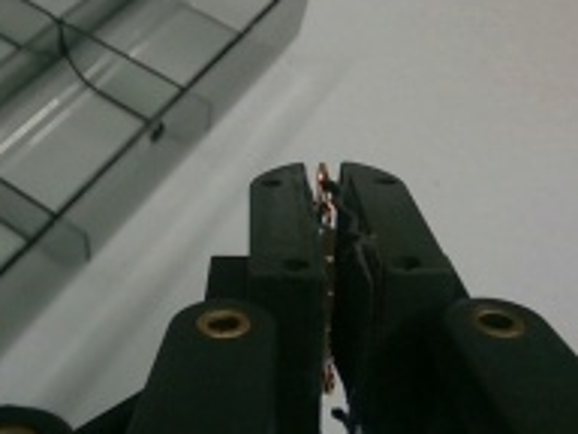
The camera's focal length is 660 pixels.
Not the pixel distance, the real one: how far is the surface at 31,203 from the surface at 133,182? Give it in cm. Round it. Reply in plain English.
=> approx 3 cm
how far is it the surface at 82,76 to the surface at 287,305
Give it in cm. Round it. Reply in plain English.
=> Somewhere around 18 cm.
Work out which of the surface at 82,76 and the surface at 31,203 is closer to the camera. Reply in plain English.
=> That's the surface at 31,203.
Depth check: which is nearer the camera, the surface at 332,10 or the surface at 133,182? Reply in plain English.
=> The surface at 133,182 is the nearer one.
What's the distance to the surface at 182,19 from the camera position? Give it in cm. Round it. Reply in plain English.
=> It's roughly 26 cm from the lens.
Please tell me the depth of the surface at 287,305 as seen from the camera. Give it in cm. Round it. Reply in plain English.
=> Looks like 7 cm.
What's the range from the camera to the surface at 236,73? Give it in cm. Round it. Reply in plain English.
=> It's 21 cm away.
